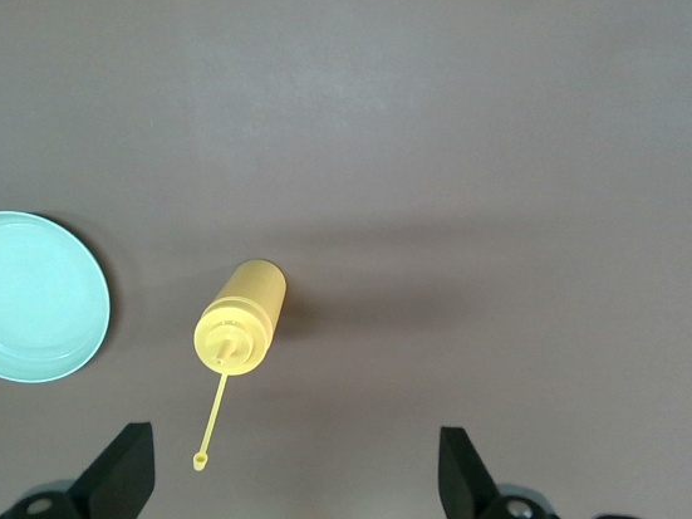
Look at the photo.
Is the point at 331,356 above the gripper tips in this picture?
Yes.
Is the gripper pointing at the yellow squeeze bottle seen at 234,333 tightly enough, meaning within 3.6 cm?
no
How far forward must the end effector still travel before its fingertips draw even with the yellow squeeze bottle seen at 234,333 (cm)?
Depth-wise, along the approach, the yellow squeeze bottle seen at 234,333 lies in front of the fingers by 22.7 cm.
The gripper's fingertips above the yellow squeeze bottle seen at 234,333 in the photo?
No.
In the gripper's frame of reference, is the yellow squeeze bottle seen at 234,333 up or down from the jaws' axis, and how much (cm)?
For the arm to point straight at the yellow squeeze bottle seen at 234,333, its up/down shift in the gripper's own frame is 2.6 cm down.
